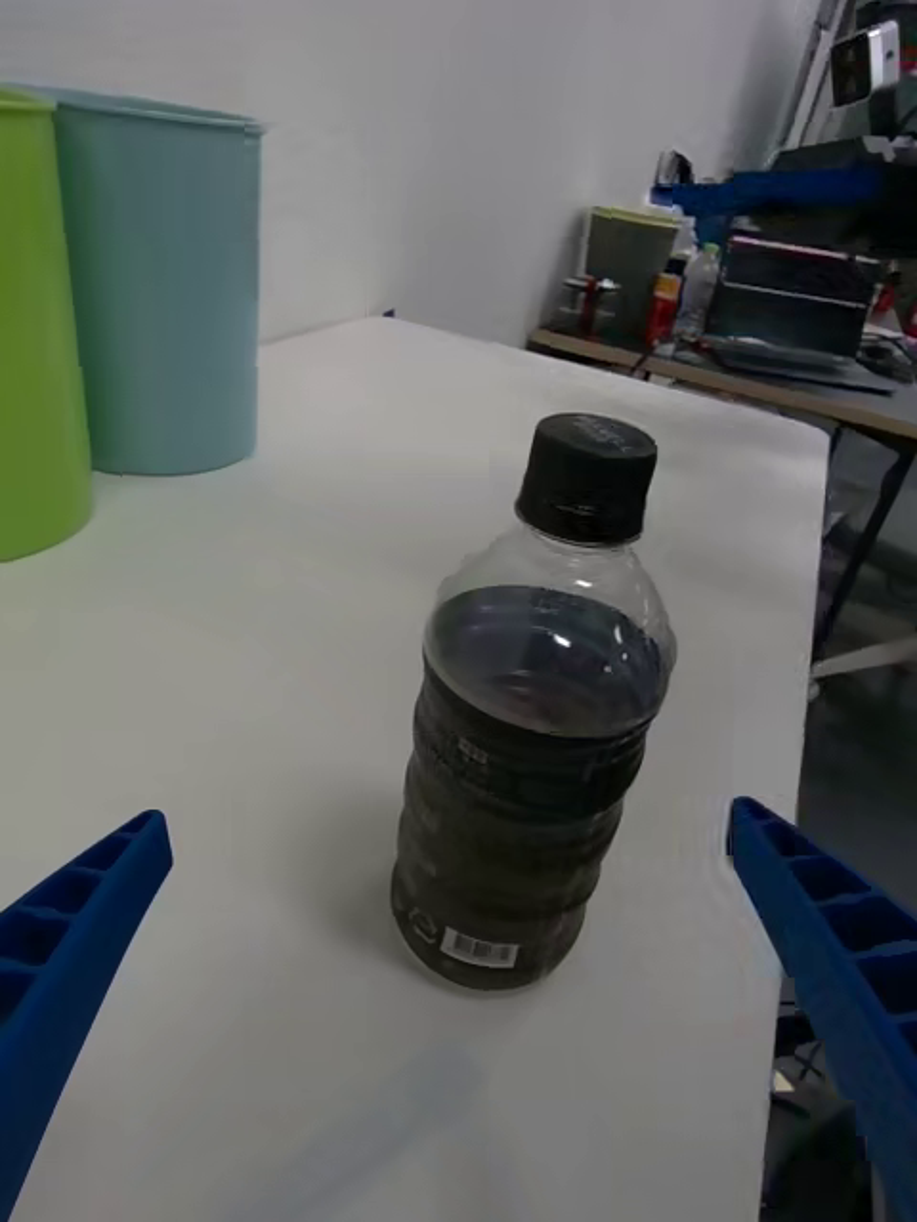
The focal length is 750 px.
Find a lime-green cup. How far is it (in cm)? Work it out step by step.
Pixel: (35, 323)
Edge pixels: (45, 96), (45, 548)
Size in pixels = 548 - 96 = 452 px
True size ≈ 23.0 cm
Distance from the camera = focal length · true size / size in pixels = 750 · 23.0 / 452 = 38.2 cm
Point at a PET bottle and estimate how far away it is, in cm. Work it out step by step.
Pixel: (535, 736)
Edge pixels: (423, 664), (646, 738)
Size in pixels = √((646 - 423)² + (738 - 664)²) = 235 px
True size ≈ 6.3 cm
Distance from the camera = focal length · true size / size in pixels = 750 · 6.3 / 235 = 20.1 cm
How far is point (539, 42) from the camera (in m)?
1.156
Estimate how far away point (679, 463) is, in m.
0.694
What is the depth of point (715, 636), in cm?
45.5
